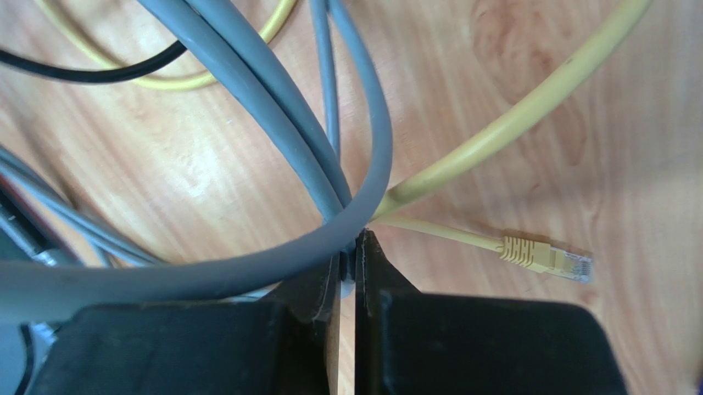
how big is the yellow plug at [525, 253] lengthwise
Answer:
46 millimeters.
